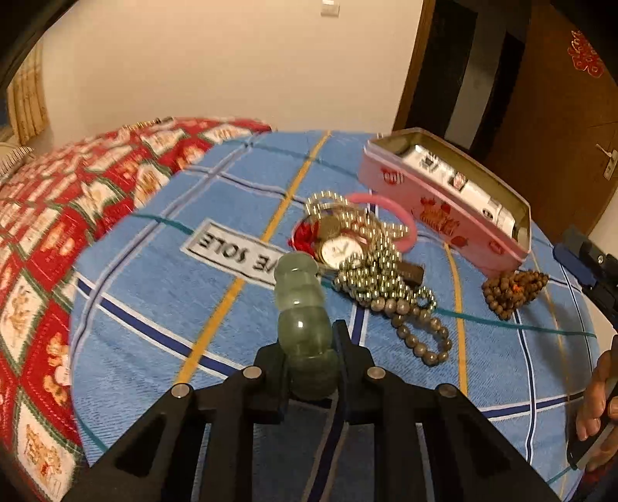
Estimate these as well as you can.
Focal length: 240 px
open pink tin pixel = (444, 209)
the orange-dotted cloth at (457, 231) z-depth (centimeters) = no orange-dotted cloth in this image
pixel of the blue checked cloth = (155, 309)
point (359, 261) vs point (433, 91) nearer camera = point (359, 261)
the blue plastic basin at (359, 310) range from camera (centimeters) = no blue plastic basin in this image
